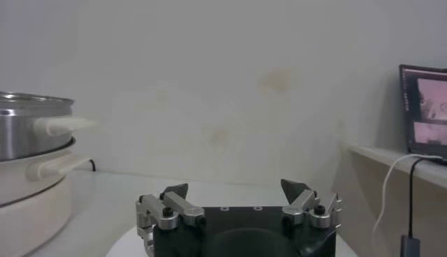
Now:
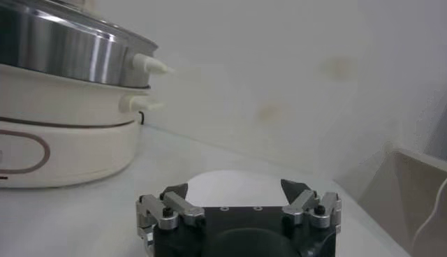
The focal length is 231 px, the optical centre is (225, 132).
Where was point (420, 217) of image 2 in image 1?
[386, 208]
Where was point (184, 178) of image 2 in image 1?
[129, 227]
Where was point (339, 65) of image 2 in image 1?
[278, 79]
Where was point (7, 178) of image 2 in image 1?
out of view
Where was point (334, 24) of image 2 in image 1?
[264, 41]
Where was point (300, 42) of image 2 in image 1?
[236, 63]
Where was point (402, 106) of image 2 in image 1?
[345, 106]
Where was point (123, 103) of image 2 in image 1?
[31, 173]
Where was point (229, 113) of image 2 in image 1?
[181, 143]
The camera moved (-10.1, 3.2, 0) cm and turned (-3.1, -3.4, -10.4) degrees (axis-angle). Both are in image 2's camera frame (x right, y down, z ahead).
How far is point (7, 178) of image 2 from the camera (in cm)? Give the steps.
In image 1: out of view, so can't triangulate
Estimated depth ≈ 26.4 cm
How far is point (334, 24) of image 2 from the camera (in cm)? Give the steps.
In image 1: (264, 41)
Lens distortion: small
Without the rotation = (264, 41) rotated by (3.1, 3.4, 10.4) degrees = (297, 35)
Shift in x = 297 - 334 = -37 px
Pixels from centre = 297 - 225 = 72 px
Depth = (focal length · move right - pixels from centre · move ahead) / shift = (231 · (-10.1) - 72 · 0) / (-37) = (-2333.1 - 0) / (-37) = -2333.1 / (-37) = 63.1 cm
